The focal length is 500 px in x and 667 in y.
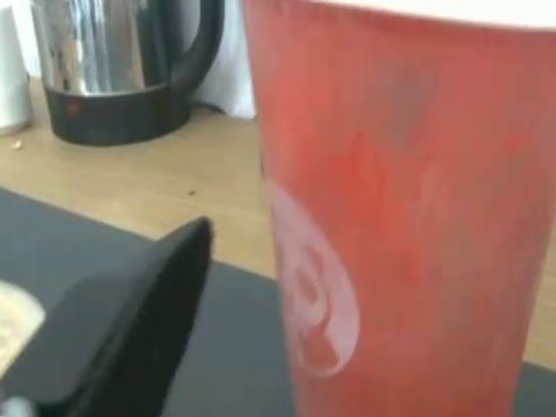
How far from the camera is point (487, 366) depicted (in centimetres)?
10.6

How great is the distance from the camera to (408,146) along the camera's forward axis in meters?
0.08

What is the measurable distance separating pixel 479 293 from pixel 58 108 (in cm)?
56.4

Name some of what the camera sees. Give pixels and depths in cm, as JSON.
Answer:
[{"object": "cup", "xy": [411, 284], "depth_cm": 9.4}]

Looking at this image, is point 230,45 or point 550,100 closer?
point 550,100

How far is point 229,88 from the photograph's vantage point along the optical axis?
648mm

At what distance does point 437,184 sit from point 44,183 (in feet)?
1.61

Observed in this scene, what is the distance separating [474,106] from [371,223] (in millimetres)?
25

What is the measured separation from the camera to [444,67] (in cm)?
7.4

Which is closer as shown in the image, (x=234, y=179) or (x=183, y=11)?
(x=234, y=179)

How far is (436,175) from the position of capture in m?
0.08

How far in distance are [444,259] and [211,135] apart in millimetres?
523

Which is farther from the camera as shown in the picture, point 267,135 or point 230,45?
point 230,45

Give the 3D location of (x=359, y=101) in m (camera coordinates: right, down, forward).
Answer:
(0.013, -0.013, 0.082)

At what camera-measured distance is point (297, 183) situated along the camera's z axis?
100 millimetres

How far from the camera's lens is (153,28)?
570 millimetres

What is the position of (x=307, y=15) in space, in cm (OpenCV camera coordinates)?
(0.5, -2.3, 8.0)

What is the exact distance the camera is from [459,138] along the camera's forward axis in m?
0.08
